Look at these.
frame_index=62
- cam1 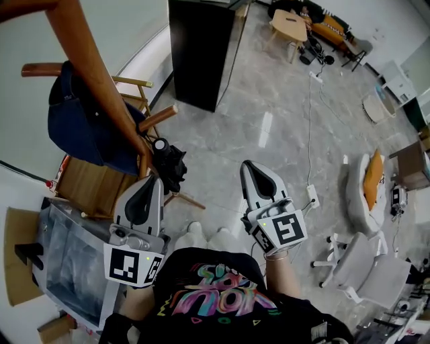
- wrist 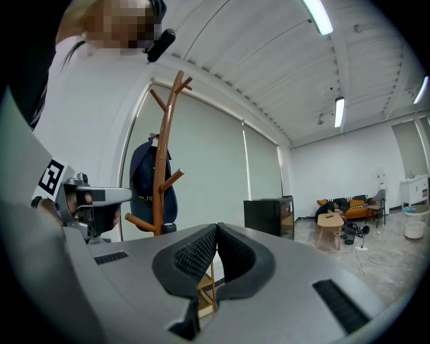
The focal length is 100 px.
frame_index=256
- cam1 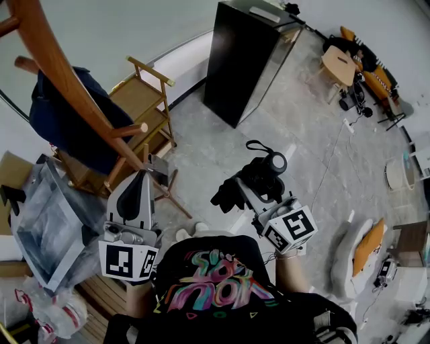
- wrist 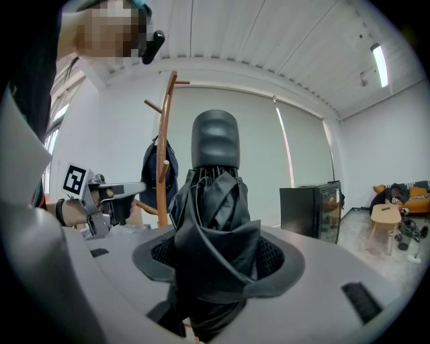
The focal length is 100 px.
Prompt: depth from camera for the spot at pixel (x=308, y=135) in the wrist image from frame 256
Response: about 1.58 m

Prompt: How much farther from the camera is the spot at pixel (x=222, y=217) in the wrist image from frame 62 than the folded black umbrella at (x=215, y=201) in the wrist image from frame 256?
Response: 1.26 m

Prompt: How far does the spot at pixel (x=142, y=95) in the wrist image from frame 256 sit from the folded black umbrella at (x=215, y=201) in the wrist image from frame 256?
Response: about 1.68 m

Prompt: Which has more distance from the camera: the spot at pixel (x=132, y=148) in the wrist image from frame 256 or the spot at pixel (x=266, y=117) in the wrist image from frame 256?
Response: the spot at pixel (x=266, y=117) in the wrist image from frame 256

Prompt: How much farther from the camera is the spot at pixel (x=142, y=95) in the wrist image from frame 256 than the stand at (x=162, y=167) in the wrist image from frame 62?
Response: 0.69 m

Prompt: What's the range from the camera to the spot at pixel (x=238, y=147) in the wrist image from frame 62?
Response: about 1.79 m

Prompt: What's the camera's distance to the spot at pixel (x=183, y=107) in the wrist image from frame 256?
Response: about 1.21 m

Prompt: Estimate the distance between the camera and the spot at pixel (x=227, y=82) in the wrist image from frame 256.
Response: about 1.26 m

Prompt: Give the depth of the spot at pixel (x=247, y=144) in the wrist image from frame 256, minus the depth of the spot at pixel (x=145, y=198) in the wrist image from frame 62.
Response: 1.01 m

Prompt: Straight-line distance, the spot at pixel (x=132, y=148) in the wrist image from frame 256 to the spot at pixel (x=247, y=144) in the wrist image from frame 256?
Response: about 1.40 m

